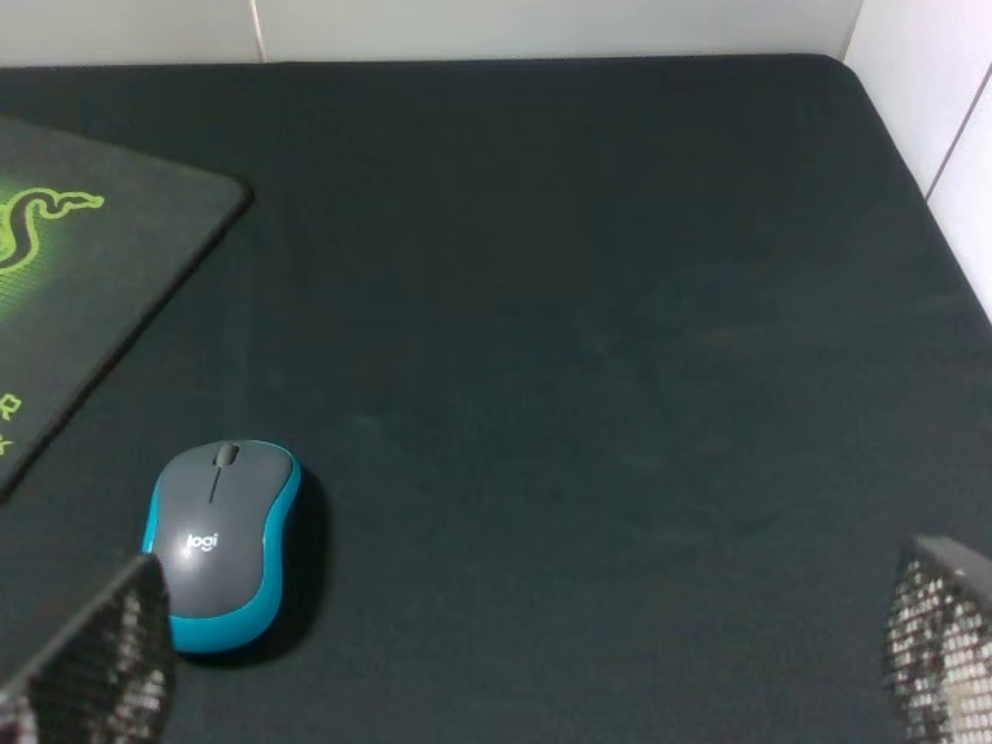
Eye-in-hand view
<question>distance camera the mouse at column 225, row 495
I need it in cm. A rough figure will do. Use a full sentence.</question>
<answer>The camera sees the mouse at column 225, row 495 at a depth of 38cm.</answer>
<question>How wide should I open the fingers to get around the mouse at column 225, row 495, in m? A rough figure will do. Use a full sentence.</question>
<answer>The physical width of the mouse at column 225, row 495 comes out to 0.05m.</answer>
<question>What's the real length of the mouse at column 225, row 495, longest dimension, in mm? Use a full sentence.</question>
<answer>In real life, the mouse at column 225, row 495 is about 87mm long.</answer>
